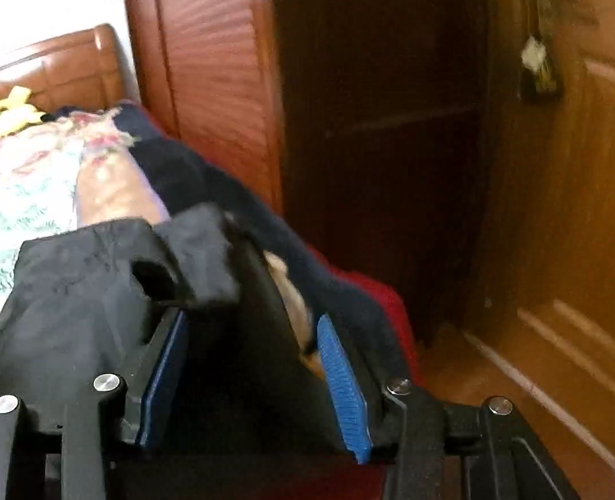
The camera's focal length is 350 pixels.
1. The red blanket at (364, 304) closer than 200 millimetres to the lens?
no
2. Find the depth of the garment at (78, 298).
239 millimetres
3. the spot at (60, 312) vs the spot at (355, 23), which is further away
the spot at (355, 23)
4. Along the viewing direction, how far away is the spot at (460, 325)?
1064 millimetres
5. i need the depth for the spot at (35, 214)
598 millimetres
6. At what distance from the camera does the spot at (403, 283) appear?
813 millimetres
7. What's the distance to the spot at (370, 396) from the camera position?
78 millimetres
